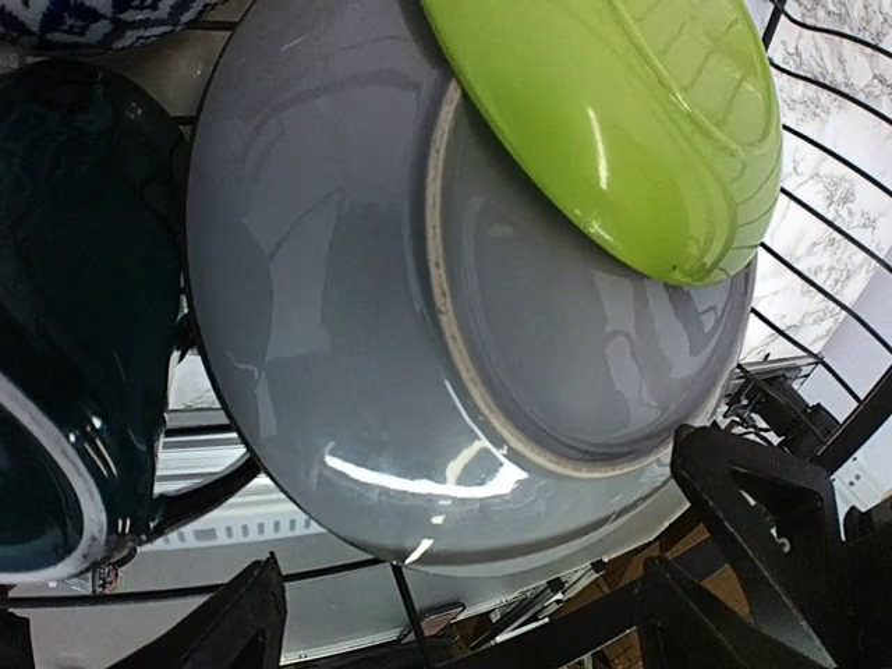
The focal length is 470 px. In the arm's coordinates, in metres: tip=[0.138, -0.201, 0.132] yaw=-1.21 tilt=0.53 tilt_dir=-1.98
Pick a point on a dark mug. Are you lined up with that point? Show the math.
Dark mug: pixel (103, 268)
Going straight down, the gripper lands at: (431, 528)
Offset right in the image ≈ -0.040 m
Offset up in the image ≈ 0.073 m
Image right, in the arm's axes = (cos(yaw), sin(yaw)) = (cos(-1.21), sin(-1.21)) = (0.353, -0.936)
Image up, in the arm's axes = (-sin(yaw), cos(yaw)) = (0.936, 0.353)
Move = offset right * image right + offset up * image up = -0.040 * (0.353, -0.936) + 0.073 * (0.936, 0.353) = (0.054, 0.063) m
Goal = tip + move = (0.138, -0.201) + (0.054, 0.063) = (0.192, -0.138) m
Distance to move = sqrt(0.054^2 + 0.063^2) = 0.083 m
Lined up (within 0.02 m)? 0.083 >= 0.02, so no
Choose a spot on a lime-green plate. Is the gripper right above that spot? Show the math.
Lime-green plate: pixel (633, 105)
Going straight down, the gripper lands at: (431, 528)
Offset right in the image ≈ 0.057 m
Offset up in the image ≈ 0.079 m
Image right, in the arm's axes = (cos(yaw), sin(yaw)) = (cos(-1.21), sin(-1.21)) = (0.353, -0.936)
Image up, in the arm's axes = (-sin(yaw), cos(yaw)) = (0.936, 0.353)
Move = offset right * image right + offset up * image up = 0.057 * (0.353, -0.936) + 0.079 * (0.936, 0.353) = (0.094, -0.025) m
Goal = tip + move = (0.138, -0.201) + (0.094, -0.025) = (0.232, -0.226) m
Distance to move = sqrt(0.094^2 + (-0.025)^2) = 0.097 m
Lined up (within 0.02 m)? 0.097 >= 0.02, so no
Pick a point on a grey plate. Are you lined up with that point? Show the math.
Grey plate: pixel (456, 382)
Going straight down, the gripper lands at: (431, 528)
Offset right in the image ≈ 0.011 m
Offset up in the image ≈ 0.035 m
Image right, in the arm's axes = (cos(yaw), sin(yaw)) = (cos(-1.21), sin(-1.21)) = (0.353, -0.936)
Image up, in the arm's axes = (-sin(yaw), cos(yaw)) = (0.936, 0.353)
Move = offset right * image right + offset up * image up = 0.011 * (0.353, -0.936) + 0.035 * (0.936, 0.353) = (0.037, 0.002) m
Goal = tip + move = (0.138, -0.201) + (0.037, 0.002) = (0.175, -0.199) m
Distance to move = sqrt(0.037^2 + 0.002^2) = 0.037 m
Lined up (within 0.02 m)? 0.037 >= 0.02, so no
